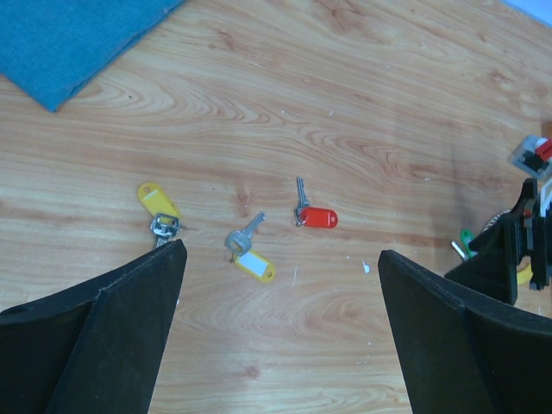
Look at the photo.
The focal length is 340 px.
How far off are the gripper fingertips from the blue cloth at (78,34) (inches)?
11.4 inches
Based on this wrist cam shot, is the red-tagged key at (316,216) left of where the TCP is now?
No
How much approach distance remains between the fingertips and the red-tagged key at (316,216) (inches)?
6.2 inches
